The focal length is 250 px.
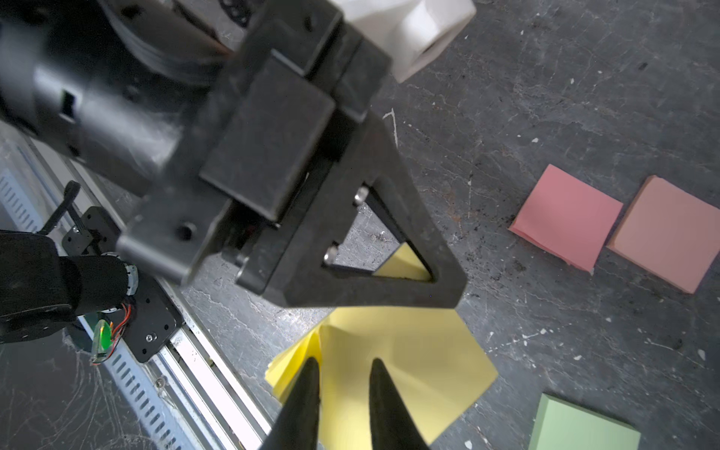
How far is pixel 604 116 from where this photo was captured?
26.1 cm

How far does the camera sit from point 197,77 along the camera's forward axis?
0.066 metres

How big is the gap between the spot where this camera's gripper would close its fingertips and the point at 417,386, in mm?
37

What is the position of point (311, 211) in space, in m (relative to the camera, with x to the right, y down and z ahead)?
(-0.011, -0.004, 0.079)

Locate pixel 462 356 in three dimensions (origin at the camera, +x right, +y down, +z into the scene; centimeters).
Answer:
(5.4, 5.7, 11.7)

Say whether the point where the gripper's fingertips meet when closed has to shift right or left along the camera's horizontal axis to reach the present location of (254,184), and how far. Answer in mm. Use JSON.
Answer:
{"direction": "left", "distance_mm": 19}

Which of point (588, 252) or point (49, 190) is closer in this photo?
point (588, 252)

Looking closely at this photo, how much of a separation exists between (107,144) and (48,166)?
463 millimetres

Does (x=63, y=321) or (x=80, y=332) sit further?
(x=80, y=332)

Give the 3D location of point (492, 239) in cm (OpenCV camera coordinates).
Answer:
(15.6, 1.3, 26.8)

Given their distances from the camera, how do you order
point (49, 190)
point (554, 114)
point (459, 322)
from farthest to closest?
1. point (49, 190)
2. point (554, 114)
3. point (459, 322)

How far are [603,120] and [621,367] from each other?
23.0 centimetres

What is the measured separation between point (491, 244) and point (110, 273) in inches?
16.87

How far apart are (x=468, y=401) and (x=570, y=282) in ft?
0.727

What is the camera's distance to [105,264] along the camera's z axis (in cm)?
29.3

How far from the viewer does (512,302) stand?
26.1 centimetres

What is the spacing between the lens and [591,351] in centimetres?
24.8

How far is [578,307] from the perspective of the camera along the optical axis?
252 millimetres

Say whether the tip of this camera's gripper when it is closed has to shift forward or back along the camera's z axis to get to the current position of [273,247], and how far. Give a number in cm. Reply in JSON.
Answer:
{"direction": "back", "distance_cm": 1.7}

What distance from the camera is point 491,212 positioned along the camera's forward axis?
27.0 centimetres

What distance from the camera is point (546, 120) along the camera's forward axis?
0.269 meters

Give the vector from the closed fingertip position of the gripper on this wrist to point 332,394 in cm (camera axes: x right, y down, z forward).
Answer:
(-0.6, 1.3, 0.7)

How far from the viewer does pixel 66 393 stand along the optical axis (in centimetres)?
32.6

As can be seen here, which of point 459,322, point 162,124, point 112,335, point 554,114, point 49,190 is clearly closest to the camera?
point 162,124

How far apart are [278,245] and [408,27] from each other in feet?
0.301

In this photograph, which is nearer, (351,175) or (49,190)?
(351,175)

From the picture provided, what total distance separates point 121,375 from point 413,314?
399mm
